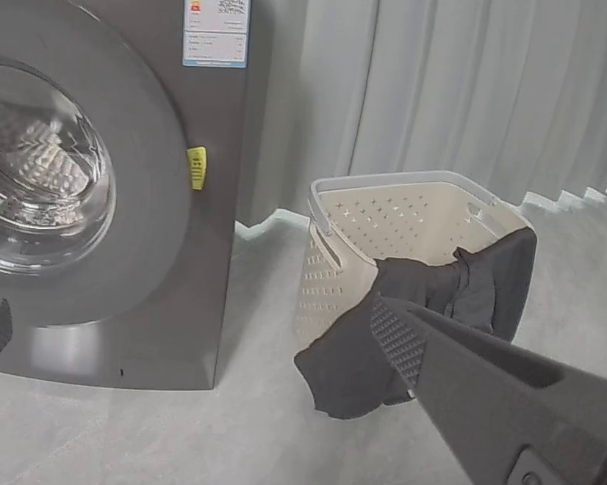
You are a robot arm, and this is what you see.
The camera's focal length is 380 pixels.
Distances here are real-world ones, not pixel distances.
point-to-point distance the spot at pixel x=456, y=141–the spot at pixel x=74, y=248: 44.5 inches
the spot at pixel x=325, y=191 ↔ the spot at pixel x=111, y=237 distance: 17.0 inches
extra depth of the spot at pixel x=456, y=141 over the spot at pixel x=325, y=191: 17.9 inches
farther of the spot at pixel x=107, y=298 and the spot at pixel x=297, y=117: the spot at pixel x=297, y=117
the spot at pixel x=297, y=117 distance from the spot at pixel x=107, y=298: 30.4 inches
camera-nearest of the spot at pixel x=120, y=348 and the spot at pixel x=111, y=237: the spot at pixel x=111, y=237
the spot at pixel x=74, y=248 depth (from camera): 17.8 inches
